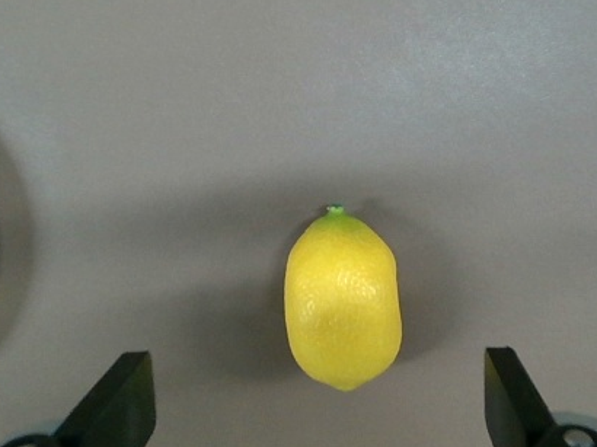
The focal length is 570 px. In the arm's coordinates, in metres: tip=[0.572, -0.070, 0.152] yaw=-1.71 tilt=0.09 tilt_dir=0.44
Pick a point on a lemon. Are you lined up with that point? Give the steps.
Lemon: pixel (342, 291)
Spot straight below the gripper: (343, 269)
Offset right in the picture ≈ -0.001 m
Offset up in the picture ≈ -0.009 m
Picture right, in the arm's axes = (cos(yaw), sin(yaw)) = (cos(-1.71), sin(-1.71)) = (-0.139, -0.990)
Picture up, in the arm's axes = (-sin(yaw), cos(yaw)) = (0.990, -0.139)
Move = offset right * picture right + offset up * picture up = -0.001 * (-0.139, -0.990) + (-0.009) * (0.990, -0.139) = (-0.009, 0.002) m
New position = tip + move = (0.572, -0.070) + (-0.009, 0.002) = (0.563, -0.068) m
Distance to move = sqrt((-0.009)^2 + 0.002^2) = 0.009 m
Lined up (within 0.02 m)? 0.009 < 0.02, so yes
